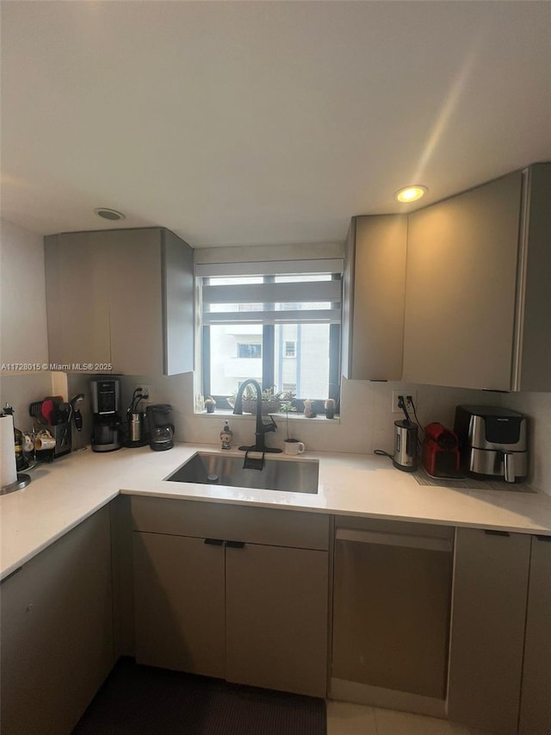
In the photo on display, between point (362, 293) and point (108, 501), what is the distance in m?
1.52

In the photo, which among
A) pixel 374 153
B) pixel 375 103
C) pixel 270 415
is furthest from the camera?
pixel 270 415

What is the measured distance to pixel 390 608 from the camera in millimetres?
1123

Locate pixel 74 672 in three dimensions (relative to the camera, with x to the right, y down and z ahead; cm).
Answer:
(-79, 119, 107)

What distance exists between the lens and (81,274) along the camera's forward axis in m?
1.58

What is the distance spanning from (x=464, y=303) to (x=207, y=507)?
1418mm

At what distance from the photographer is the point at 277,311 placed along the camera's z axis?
1.86m

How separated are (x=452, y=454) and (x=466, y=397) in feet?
1.36

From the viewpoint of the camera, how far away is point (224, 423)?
187cm

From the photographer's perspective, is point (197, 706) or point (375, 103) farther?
point (197, 706)

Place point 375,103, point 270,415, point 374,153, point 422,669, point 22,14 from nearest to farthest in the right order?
1. point 22,14
2. point 375,103
3. point 374,153
4. point 422,669
5. point 270,415

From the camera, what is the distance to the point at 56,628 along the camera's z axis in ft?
3.28

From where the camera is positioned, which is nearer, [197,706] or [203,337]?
[197,706]

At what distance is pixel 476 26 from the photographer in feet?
1.82

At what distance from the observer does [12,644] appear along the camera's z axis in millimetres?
857

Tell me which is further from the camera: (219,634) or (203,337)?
(203,337)

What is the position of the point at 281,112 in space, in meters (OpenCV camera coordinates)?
(0.02, -0.72, 0.77)

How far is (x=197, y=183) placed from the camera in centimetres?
111

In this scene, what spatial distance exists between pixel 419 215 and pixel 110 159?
1304mm

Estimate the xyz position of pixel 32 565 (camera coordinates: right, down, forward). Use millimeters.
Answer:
(-819, 667, 917)

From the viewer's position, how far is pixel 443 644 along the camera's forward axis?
1.09 metres

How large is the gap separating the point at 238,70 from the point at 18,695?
1914mm

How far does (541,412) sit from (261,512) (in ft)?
4.44
